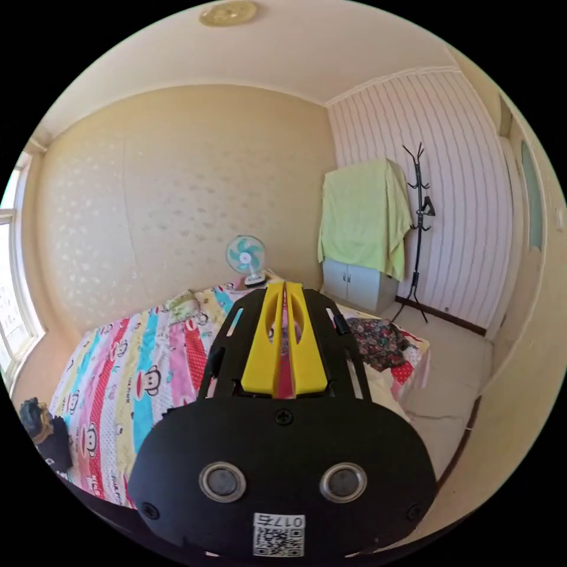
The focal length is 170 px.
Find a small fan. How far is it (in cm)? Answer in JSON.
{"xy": [245, 257], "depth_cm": 120.6}
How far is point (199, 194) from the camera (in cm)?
109.9
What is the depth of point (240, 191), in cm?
127.1
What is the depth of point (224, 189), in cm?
119.5
